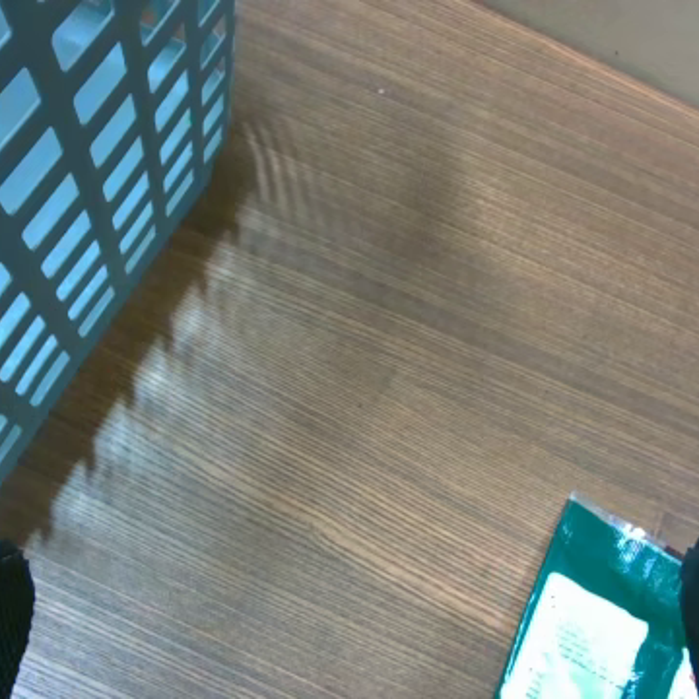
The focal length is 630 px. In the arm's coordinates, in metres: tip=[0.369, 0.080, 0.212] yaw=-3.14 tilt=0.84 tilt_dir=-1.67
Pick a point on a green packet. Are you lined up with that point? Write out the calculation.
Green packet: pixel (599, 639)
Spot straight below the gripper: (306, 590)
Error right in the image ≈ 0.141 m
Error up in the image ≈ -0.021 m
Image right, in the arm's axes = (cos(yaw), sin(yaw)) = (cos(-3.14), sin(-3.14)) = (-1.000, -0.002)
Image up, in the arm's axes = (-sin(yaw), cos(yaw)) = (0.002, -1.000)
Move = error right × image right + error up × image up = 0.141 × (-1.000, -0.002) + (-0.021) × (0.002, -1.000) = (-0.141, 0.021) m
Goal = tip + move = (0.369, 0.080) + (-0.141, 0.021) = (0.228, 0.101) m
Distance to move = √((-0.141)² + 0.021²) = 0.143 m
Lined up (within 0.02 m)? 0.143 ≥ 0.02, so no
